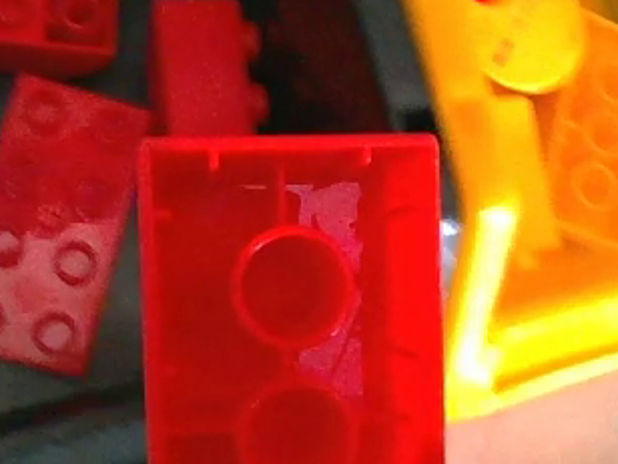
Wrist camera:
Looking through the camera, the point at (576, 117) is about 217 mm away.
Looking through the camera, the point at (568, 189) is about 210 mm away.
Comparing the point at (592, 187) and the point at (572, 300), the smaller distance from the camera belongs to the point at (572, 300).
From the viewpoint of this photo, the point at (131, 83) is 204 mm away.
